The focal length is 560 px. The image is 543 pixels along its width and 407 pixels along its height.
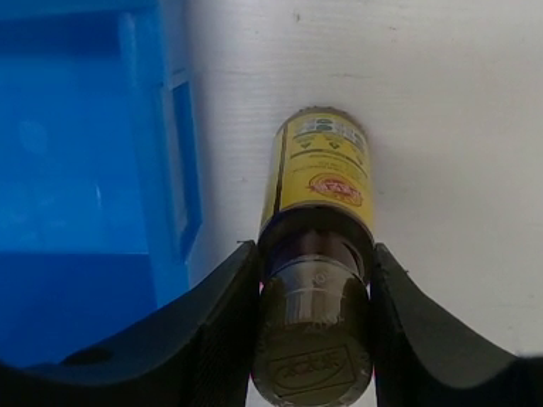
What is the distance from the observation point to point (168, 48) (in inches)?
7.85

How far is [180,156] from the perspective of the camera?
0.738 ft

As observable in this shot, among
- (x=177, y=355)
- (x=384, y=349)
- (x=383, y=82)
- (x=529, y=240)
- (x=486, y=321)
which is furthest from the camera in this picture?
(x=486, y=321)

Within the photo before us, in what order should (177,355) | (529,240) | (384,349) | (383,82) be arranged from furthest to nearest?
1. (529,240)
2. (383,82)
3. (384,349)
4. (177,355)

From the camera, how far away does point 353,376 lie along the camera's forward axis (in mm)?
129

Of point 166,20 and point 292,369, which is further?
point 166,20

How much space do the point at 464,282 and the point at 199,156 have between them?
15.1 centimetres

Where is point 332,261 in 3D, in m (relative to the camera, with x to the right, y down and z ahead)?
(0.016, 0.015, 0.144)

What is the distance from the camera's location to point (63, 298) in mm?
265

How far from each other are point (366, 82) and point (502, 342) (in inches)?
6.53

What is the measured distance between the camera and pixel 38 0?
15.7cm

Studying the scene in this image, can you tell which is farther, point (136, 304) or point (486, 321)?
point (486, 321)

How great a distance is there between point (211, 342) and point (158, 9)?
131 millimetres

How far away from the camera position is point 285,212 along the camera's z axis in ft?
0.55

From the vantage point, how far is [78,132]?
26.8cm

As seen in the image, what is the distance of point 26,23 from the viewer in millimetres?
248

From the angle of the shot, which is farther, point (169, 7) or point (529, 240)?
point (529, 240)

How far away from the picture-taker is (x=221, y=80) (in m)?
0.25

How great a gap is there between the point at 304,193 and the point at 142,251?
142 millimetres

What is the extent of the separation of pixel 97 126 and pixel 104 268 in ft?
0.23

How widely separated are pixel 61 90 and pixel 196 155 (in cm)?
7.2

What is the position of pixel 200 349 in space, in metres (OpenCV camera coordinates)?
(-0.011, 0.022, 0.087)

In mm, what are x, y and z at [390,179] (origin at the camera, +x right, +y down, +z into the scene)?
(58, -12, 264)
